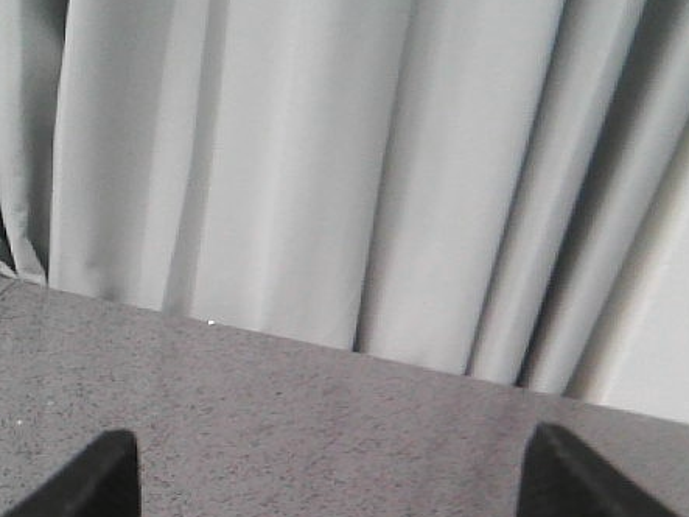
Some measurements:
nearer item, pixel 468,379 vs pixel 170,494: pixel 170,494
distance from camera to pixel 294,226 (centimetres): 66.6
pixel 475,455 camera distance (centimetres): 61.0
farther from lens, pixel 531,72 or pixel 137,256: pixel 137,256
estimated 3D distance, pixel 137,256 to pixel 531,72 (centimetres): 38.5
distance between pixel 294,226 and pixel 468,379 (centimetres): 21.8
Euclidean pixel 170,494–pixel 475,455 (centimetres): 24.5
camera depth of pixel 193,77 (centimetres): 65.0
